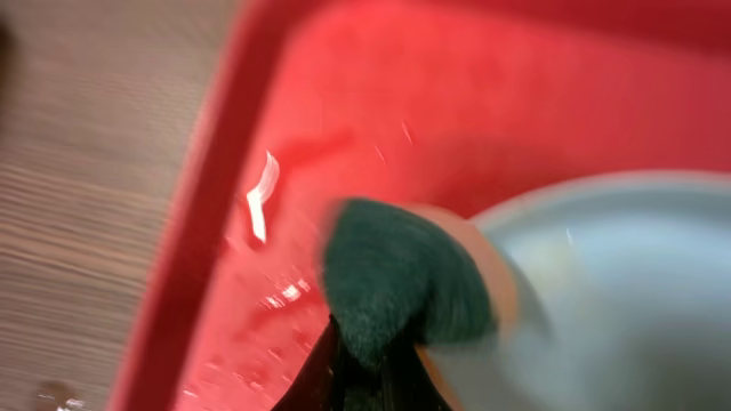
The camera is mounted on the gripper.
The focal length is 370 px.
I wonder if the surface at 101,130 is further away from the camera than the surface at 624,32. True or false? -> True
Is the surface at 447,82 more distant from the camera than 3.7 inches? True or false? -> True
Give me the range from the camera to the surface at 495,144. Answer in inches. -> 5.2 inches
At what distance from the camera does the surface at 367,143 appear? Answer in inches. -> 5.6 inches
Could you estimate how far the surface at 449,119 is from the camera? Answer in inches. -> 5.4 inches
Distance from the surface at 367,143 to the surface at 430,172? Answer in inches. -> 1.0 inches
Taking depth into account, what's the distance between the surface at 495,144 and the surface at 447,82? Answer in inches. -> 1.2 inches
